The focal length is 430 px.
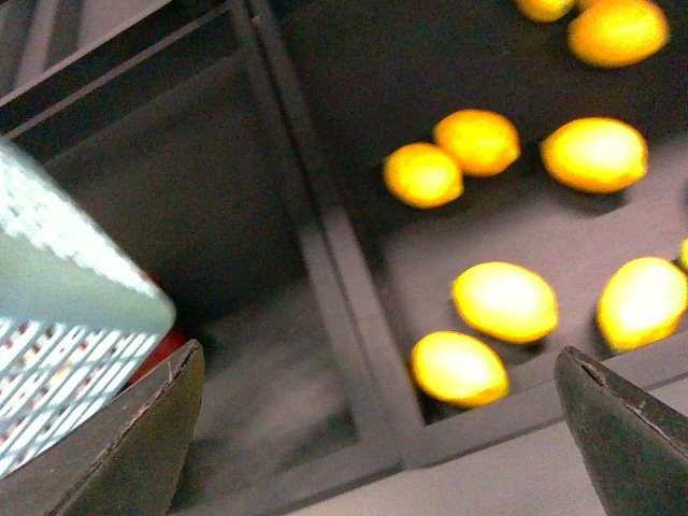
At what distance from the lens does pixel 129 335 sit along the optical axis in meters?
0.27

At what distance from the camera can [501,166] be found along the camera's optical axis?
42.4 cm

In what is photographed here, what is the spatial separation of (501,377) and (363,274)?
14.2 cm

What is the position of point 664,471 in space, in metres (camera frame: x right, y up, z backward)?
(0.053, -0.034, -0.070)

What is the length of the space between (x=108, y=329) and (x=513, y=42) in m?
0.54

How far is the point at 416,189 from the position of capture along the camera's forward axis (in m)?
0.42

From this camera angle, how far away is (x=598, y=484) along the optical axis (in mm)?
86

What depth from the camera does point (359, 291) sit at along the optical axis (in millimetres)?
378

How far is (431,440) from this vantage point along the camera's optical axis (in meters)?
0.30

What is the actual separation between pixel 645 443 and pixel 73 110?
0.88 metres

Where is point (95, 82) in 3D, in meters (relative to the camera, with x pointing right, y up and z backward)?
(-0.418, 0.304, -0.711)

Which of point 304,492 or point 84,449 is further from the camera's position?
point 304,492

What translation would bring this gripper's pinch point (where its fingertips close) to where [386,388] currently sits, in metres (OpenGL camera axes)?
(0.024, -0.074, -0.228)

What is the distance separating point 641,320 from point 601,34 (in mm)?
316

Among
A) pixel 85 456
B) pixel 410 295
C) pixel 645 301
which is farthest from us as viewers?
pixel 410 295

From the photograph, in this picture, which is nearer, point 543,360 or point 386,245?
point 543,360

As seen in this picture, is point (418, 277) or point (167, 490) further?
point (418, 277)

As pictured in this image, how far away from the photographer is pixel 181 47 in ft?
2.29

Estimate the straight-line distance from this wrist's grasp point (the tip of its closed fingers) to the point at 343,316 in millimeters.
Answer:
277

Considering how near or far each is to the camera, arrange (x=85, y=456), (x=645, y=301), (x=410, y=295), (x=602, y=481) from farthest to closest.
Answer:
(x=410, y=295) > (x=645, y=301) > (x=602, y=481) > (x=85, y=456)

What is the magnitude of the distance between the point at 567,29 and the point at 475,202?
256mm

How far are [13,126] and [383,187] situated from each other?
0.70m

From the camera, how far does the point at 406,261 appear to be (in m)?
0.43

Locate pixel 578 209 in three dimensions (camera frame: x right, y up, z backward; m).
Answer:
(0.220, 0.051, -0.399)

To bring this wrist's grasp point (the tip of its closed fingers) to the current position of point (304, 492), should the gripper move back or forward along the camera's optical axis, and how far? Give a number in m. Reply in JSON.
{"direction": "forward", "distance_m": 0.219}

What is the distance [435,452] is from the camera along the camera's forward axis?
11.73 inches

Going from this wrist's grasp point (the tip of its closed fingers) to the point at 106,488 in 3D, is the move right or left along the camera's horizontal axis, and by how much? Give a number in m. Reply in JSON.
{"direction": "left", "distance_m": 0.044}
